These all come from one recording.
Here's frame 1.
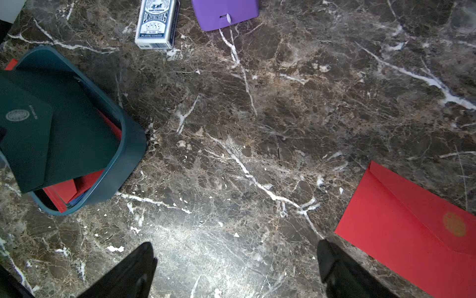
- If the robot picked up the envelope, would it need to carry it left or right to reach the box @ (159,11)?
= left
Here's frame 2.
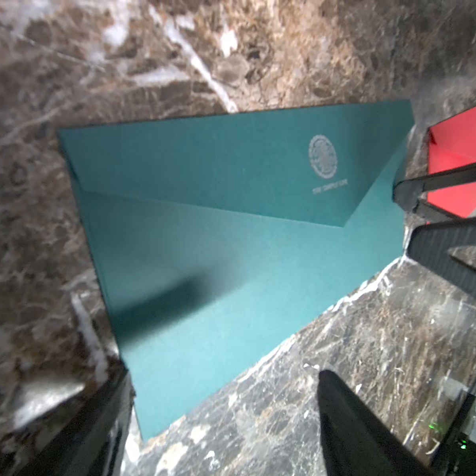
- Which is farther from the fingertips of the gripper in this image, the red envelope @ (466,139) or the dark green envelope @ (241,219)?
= red envelope
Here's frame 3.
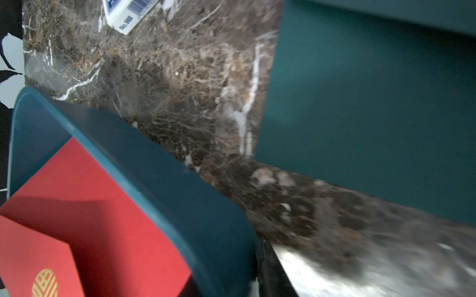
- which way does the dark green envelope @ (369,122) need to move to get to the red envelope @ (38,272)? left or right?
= left
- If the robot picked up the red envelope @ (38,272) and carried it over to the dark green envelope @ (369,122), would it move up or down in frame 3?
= up
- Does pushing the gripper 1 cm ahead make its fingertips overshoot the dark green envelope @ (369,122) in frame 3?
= no
